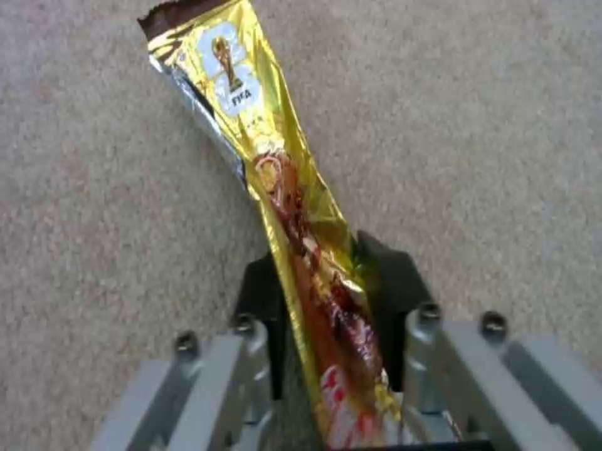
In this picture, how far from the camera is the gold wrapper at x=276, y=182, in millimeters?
I'd estimate 125mm.
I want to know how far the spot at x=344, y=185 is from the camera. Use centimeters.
Estimated at 15.3cm.
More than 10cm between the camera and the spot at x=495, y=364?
No
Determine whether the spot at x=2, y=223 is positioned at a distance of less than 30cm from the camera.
Yes
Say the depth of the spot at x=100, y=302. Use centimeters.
Close to 11.9cm.
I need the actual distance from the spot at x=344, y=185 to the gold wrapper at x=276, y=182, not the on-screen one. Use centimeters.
4.2cm or so.
